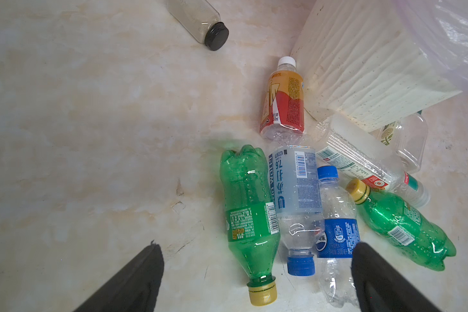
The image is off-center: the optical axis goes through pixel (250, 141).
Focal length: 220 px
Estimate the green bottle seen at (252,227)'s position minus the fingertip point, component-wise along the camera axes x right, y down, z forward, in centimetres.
[-0.1, 3.8, 12.9]

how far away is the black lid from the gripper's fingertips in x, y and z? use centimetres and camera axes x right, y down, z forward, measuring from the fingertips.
[-5.9, -19.8, 24.2]

